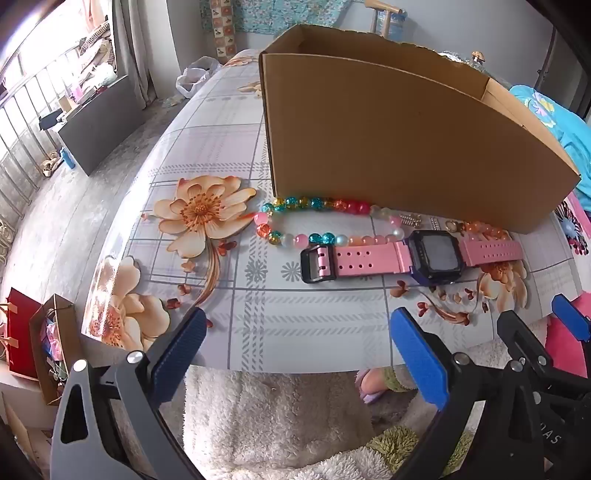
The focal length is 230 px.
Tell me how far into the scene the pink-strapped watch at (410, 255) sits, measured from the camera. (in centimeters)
Maybe 14 cm.
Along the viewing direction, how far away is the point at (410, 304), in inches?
5 in.
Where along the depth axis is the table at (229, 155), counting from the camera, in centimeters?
I'd estimate 20 cm.
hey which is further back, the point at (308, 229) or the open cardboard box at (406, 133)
It's the point at (308, 229).
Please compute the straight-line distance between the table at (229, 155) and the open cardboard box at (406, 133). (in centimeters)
16 cm
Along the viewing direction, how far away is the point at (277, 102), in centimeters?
Estimated at 12 cm.
